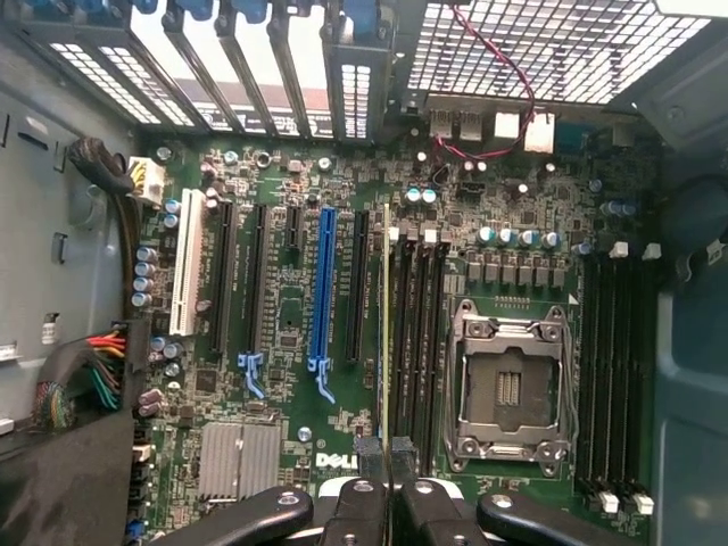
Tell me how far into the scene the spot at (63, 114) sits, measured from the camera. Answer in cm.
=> 20.9 cm.
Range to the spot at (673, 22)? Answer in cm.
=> 17.6 cm.
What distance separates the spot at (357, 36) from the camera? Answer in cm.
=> 17.1 cm.
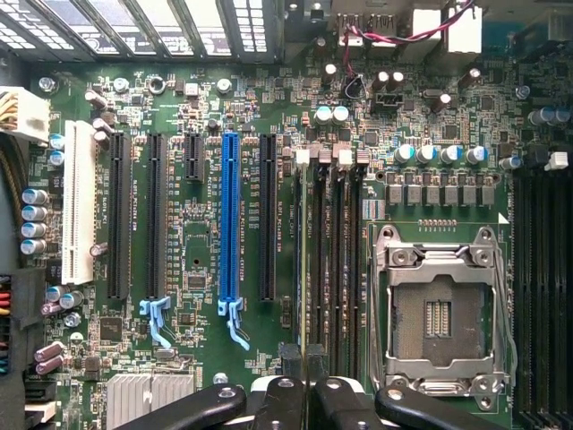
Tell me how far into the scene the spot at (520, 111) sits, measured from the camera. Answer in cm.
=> 20.2 cm.
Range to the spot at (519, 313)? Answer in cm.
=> 19.7 cm.
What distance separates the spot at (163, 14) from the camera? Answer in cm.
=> 15.7 cm.
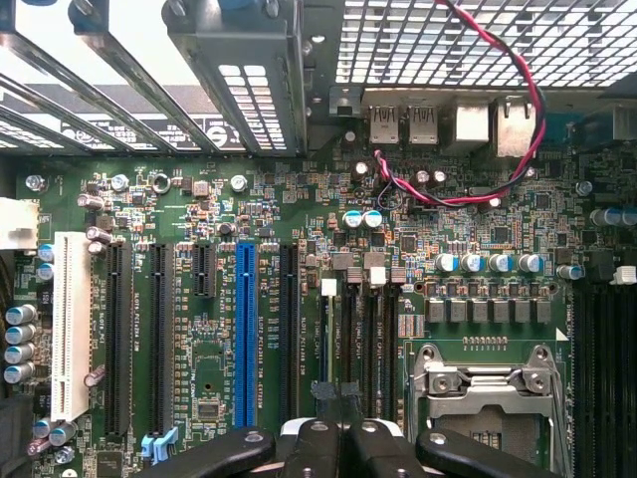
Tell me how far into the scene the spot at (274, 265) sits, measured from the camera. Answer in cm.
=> 19.2 cm.
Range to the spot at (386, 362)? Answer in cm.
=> 18.9 cm.
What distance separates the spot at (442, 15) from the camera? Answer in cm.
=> 11.0 cm.
